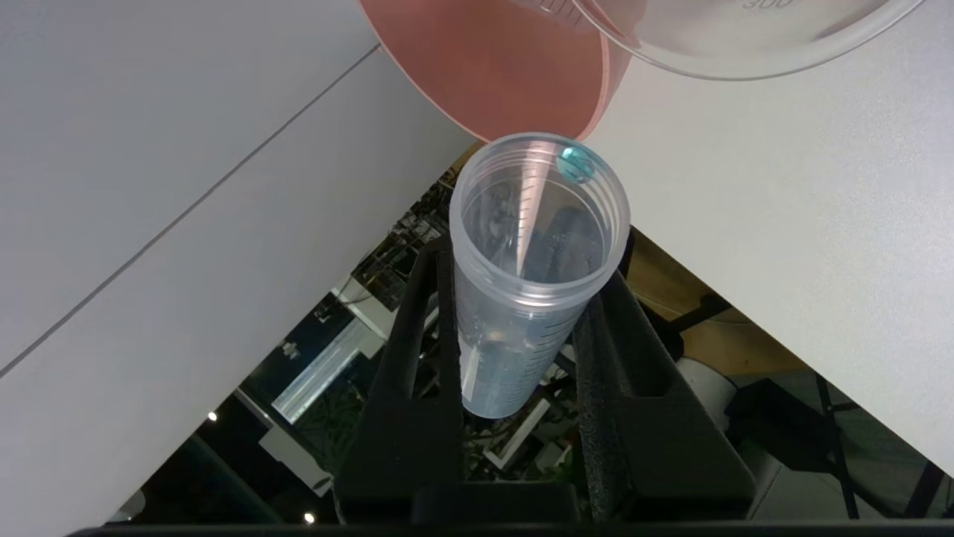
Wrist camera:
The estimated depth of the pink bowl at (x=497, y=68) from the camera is 267 millimeters.
